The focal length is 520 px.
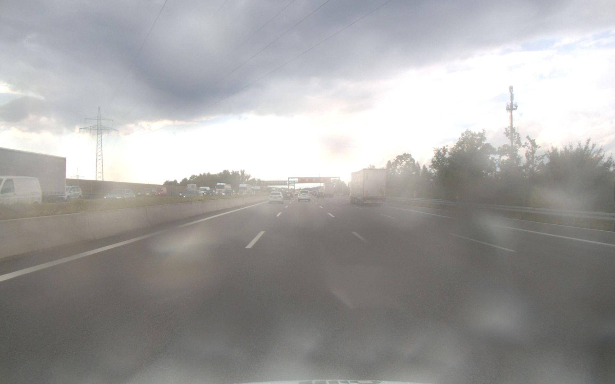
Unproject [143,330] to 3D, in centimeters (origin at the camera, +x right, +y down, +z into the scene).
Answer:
(-185, 147, 565)

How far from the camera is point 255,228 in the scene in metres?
21.2

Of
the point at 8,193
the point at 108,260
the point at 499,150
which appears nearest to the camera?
the point at 108,260

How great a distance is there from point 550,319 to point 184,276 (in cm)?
606

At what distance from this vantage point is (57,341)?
5274mm

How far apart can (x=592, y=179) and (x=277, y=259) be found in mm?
31666

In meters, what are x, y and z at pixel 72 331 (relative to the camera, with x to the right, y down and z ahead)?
(-2.60, 1.47, 5.59)

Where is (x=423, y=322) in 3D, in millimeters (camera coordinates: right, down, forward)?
(1313, 1507, 6113)

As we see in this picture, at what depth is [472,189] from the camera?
57.9m

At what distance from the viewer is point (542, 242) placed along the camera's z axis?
641 inches

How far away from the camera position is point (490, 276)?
9.62 m

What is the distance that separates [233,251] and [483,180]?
4930 centimetres

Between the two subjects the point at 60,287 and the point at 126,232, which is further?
the point at 126,232

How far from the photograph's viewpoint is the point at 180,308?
6.64 m

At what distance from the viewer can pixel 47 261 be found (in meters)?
11.0

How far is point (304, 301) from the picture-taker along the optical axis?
7198 mm

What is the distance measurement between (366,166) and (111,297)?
49159 mm

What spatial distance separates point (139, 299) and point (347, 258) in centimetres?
551

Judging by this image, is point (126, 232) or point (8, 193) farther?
point (8, 193)

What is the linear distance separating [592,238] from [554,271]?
8.97 metres

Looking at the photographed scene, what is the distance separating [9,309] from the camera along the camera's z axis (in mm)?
6548

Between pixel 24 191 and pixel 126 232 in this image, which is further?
pixel 24 191

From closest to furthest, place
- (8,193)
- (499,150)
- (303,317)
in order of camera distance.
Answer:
(303,317)
(8,193)
(499,150)
